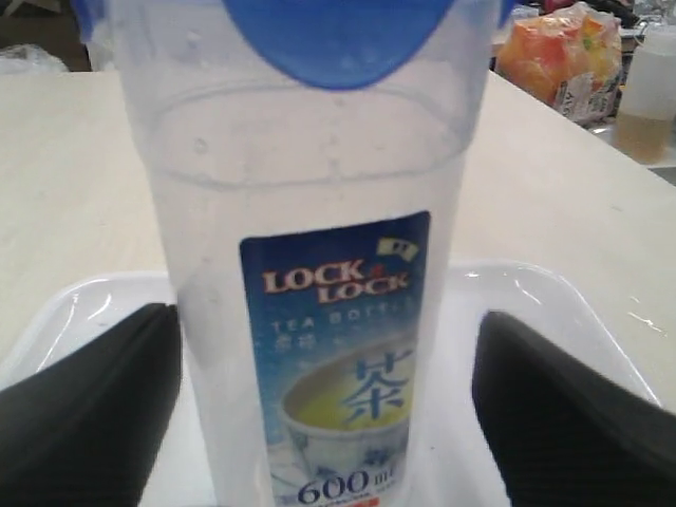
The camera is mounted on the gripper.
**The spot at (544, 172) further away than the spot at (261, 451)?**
yes

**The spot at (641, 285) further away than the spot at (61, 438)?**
yes

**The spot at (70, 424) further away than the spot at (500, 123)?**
no

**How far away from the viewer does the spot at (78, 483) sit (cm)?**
7.4 cm

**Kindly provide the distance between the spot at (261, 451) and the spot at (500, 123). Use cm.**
41.8 cm

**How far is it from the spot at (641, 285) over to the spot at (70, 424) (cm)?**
27.3 cm

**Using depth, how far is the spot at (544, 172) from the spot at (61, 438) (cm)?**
37.5 cm

